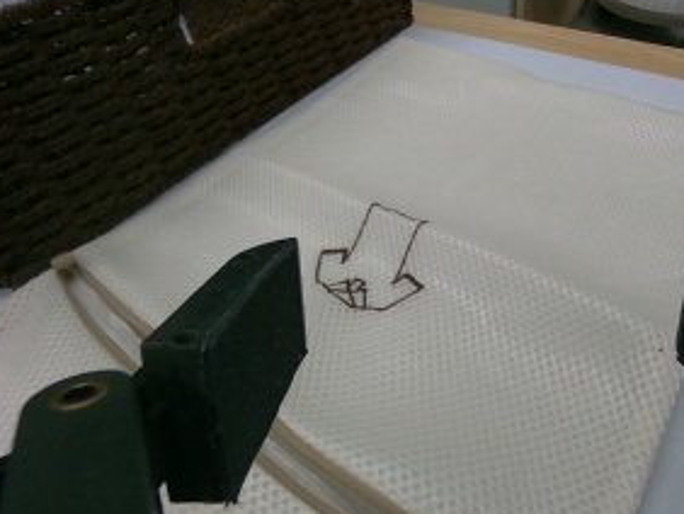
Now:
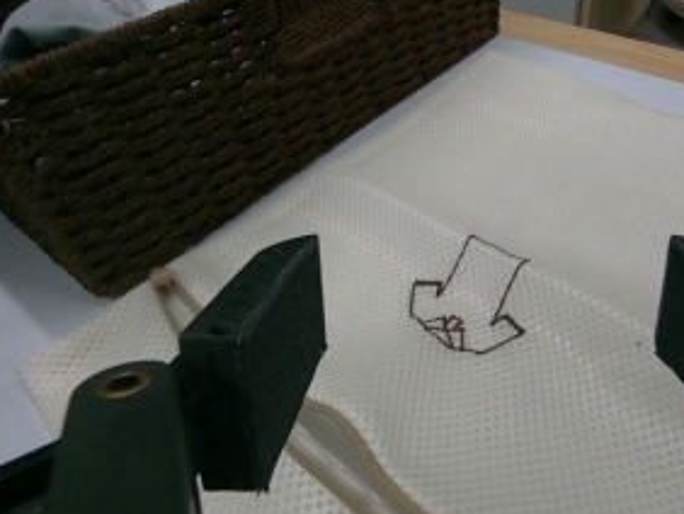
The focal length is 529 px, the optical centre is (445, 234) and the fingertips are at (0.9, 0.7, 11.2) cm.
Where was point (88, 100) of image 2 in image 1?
out of view
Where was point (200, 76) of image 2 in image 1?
[93, 61]
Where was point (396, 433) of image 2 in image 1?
[297, 387]
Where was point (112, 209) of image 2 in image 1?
[7, 197]
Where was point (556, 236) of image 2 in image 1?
[458, 199]
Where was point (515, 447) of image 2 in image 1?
[411, 389]
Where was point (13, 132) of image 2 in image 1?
out of view
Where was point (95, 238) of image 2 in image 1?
out of view
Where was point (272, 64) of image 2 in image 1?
[173, 50]
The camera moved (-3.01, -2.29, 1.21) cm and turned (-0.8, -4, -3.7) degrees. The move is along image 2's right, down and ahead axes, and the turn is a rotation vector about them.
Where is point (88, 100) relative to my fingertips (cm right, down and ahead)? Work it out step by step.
Same point in image 1: out of view, so can't triangulate
Estimated depth ≈ 22.5 cm
Right of the camera ≈ -15.3 cm
Down from the camera ≈ -5.8 cm
From the fingertips = (right, down, depth) - fingertips = (-15.3, -5.8, 22.5) - (0.9, 0.7, 11.2) = (-16.2, -6.5, 11.3) cm
Is that point where the fingertips would close? no
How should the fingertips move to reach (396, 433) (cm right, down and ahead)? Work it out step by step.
Same point in image 1: (297, 387)
Lens distortion: small
Corrected for the turn = (297, 387) rotated by (0.8, 4, 3.7) degrees = (328, 368)
Disparity in x = 328 - 396 = -68 px
Pixels from centre = 328 - 445 = -117 px
Depth = (focal length * move right - pixels from centre * move ahead) / disparity = (529 * (-3.01) - (-117) * 1.21) / (-68) = (-1592.29 - (-141.57)) / (-68) = -1450.72 / (-68) = 21.3 cm
Right of the camera = (x - centre x) * depth / focal length = (396 - 445) * 21.3 / 529 = -2.0 cm
Down from the camera = (y - centre y) * depth / focal length = (433 - 234) * 21.3 / 529 = 8.0 cm
From the fingertips = (right, down, depth) - fingertips = (-2.0, 8.0, 21.3) - (0.9, 0.7, 11.2) = (-2.9, 7.3, 10.1) cm
Is that point where the fingertips would close? no
